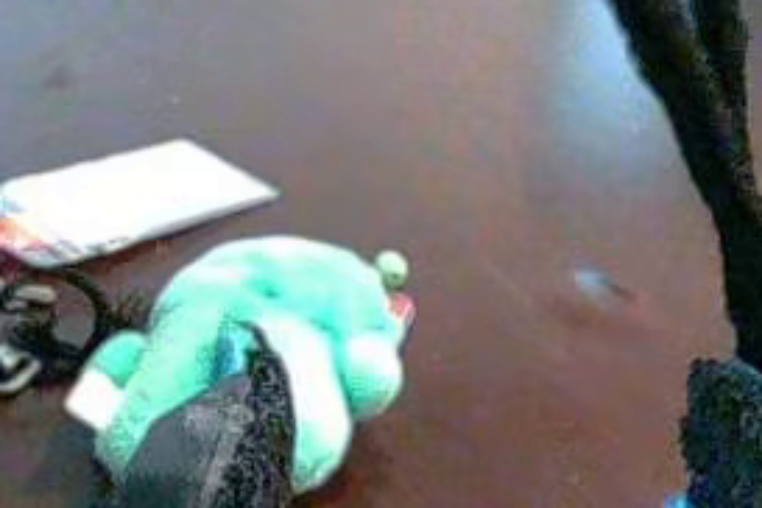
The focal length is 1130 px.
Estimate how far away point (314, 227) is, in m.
0.414
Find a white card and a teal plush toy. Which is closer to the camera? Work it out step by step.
White card: pixel (96, 207), depth ≈ 40.7 cm
Teal plush toy: pixel (330, 311), depth ≈ 30.6 cm
Comparison: 30.6 < 40.7
Answer: teal plush toy
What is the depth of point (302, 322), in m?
0.298
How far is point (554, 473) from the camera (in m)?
0.310
